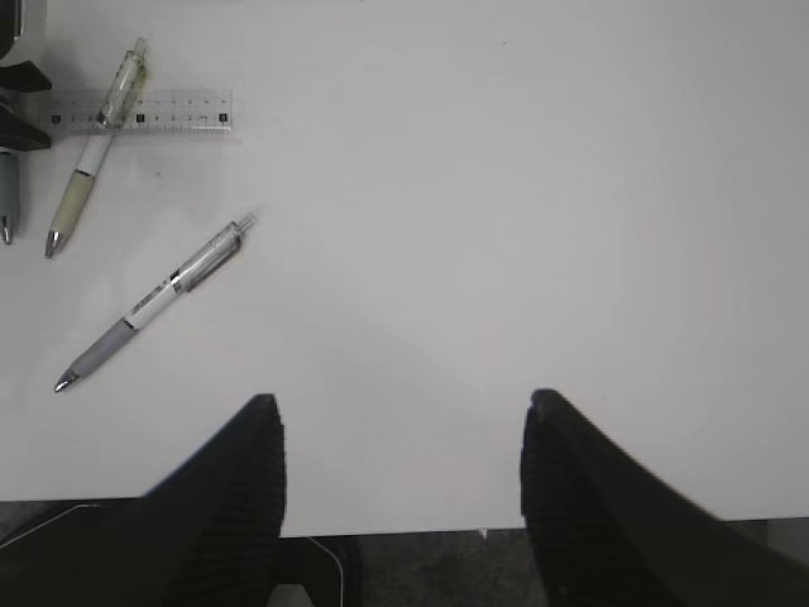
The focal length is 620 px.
fingertip approach distance the grey pen: 23.1 centimeters
jaw tip to the ruler distance: 34.2 centimeters
the grey pen L/R of the gripper: left
